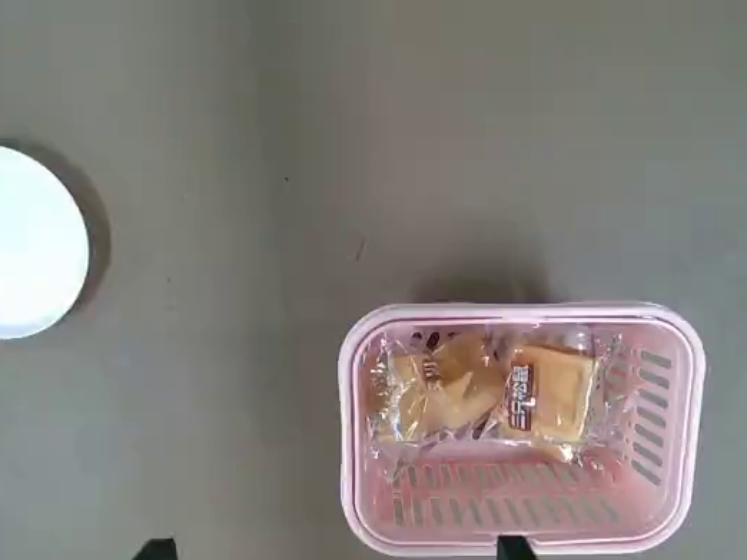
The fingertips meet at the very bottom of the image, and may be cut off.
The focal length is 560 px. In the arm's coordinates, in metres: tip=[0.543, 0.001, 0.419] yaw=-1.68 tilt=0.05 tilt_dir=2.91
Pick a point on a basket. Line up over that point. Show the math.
Basket: at (515, 510)
Spot straight below the gripper: (364, 360)
Error right in the image ≈ 0.130 m
Error up in the image ≈ -0.144 m
Image right, in the arm's axes = (cos(yaw), sin(yaw)) = (cos(-1.68), sin(-1.68)) = (-0.109, -0.994)
Image up, in the arm's axes = (-sin(yaw), cos(yaw)) = (0.994, -0.109)
Move = error right · image right + error up · image up = 0.130 · (-0.109, -0.994) + (-0.144) · (0.994, -0.109) = (-0.157, -0.114) m
Goal = tip + move = (0.543, 0.001) + (-0.157, -0.114) = (0.386, -0.113) m
Length of the move = √((-0.157)² + (-0.114)²) = 0.194 m
Already lined up (within 0.02 m)? 0.194 ≥ 0.02, so no
